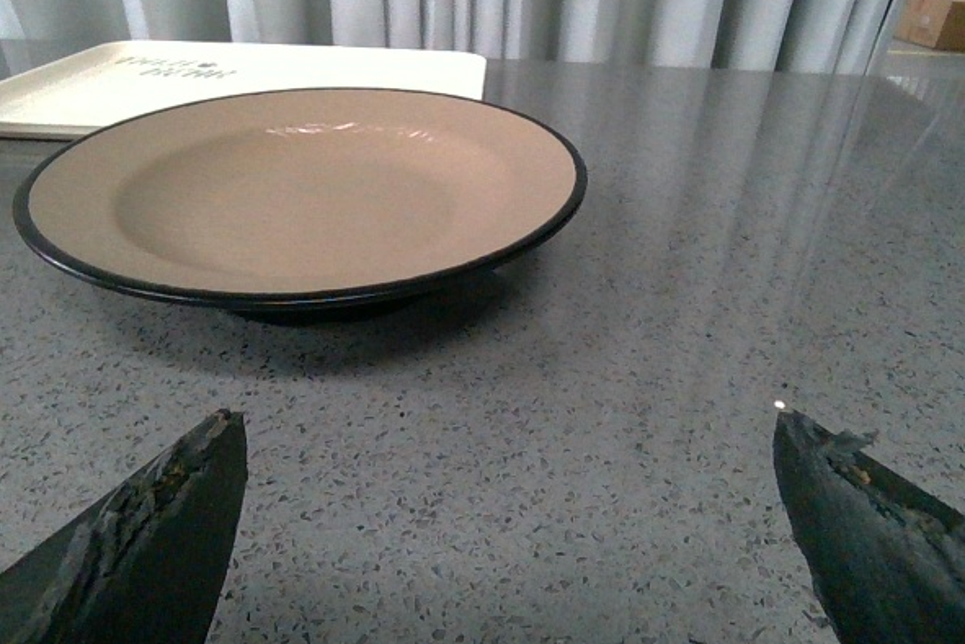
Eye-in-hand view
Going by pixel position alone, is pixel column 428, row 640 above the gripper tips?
No.

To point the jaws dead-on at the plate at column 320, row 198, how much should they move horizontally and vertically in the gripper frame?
Move 2.6 inches to the left and 1.9 inches down.

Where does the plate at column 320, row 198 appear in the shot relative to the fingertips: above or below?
The plate at column 320, row 198 appears above the fingertips in the shot.

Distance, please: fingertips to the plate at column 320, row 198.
It's 8.9 inches.

